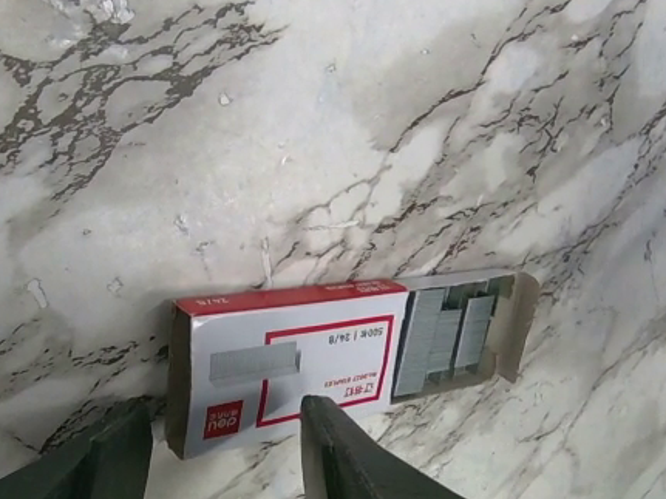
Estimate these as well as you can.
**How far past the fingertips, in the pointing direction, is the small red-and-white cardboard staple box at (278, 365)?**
1.0 cm

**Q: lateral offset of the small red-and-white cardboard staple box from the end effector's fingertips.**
1.4 cm right

